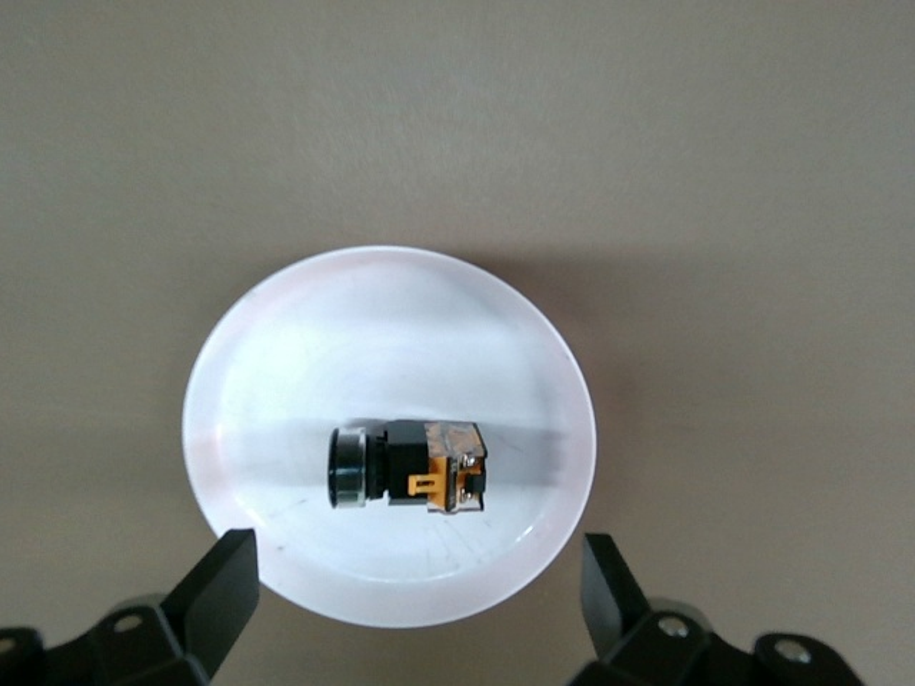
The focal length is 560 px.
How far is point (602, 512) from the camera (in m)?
0.27
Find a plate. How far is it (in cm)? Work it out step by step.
Location: (358, 336)
Endpoints: (247, 292), (532, 577)
Size in pixels = √((532 - 247)² + (577 - 292)²) = 403 px
True size ≈ 18.4 cm
Distance = focal length · true size / size in pixels = 560 · 18.4 / 403 = 25.6 cm
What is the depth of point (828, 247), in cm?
24.0
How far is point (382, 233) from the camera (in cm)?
24.3
